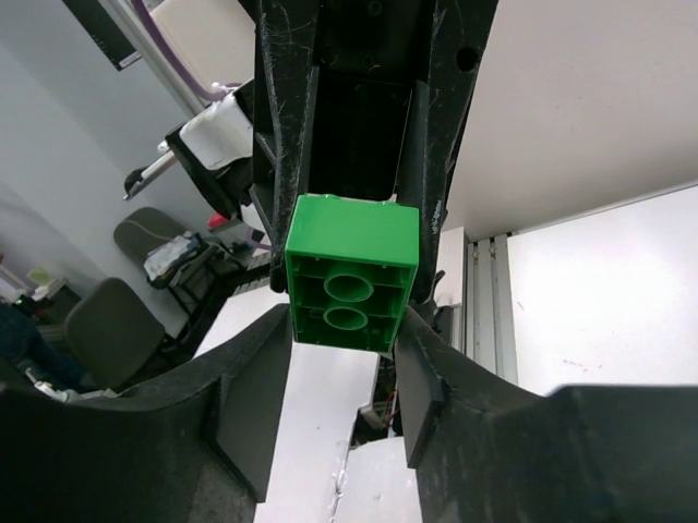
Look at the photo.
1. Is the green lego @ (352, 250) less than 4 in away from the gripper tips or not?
Yep
